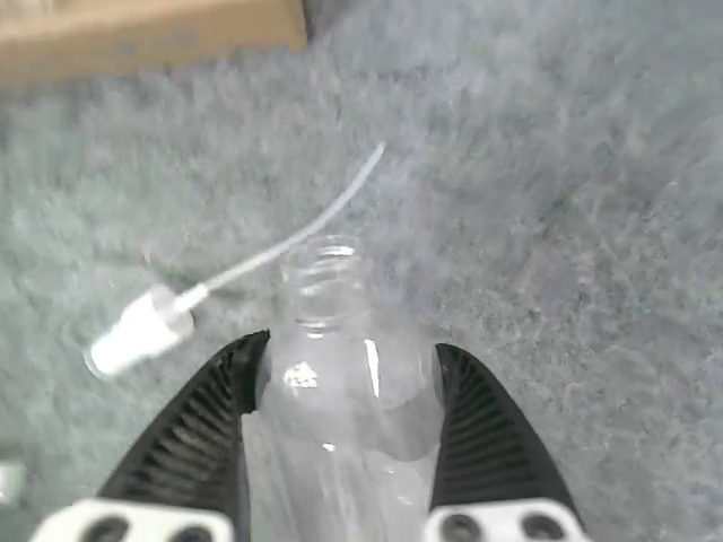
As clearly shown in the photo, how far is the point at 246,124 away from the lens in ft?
0.711

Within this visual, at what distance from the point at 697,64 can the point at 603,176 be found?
0.060m

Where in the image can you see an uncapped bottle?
(337,360)

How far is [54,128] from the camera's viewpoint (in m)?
0.217

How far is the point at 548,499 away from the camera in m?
0.081

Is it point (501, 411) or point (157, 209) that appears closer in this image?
point (501, 411)

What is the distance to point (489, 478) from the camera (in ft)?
0.284

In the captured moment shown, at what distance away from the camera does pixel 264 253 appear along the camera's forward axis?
22.1 centimetres

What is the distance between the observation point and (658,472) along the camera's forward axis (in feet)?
0.752

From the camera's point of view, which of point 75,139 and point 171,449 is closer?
point 171,449

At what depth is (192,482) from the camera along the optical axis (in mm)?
84

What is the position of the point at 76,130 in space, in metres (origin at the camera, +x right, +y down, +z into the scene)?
(-0.126, -0.060, 0.217)

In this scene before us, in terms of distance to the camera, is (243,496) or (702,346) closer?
(243,496)

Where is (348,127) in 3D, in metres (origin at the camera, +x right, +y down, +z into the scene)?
(-0.010, -0.062, 0.217)

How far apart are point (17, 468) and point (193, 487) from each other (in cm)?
20.4

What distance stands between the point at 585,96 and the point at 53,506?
296mm

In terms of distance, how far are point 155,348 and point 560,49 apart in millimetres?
208

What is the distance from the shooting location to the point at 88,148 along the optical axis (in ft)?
0.714
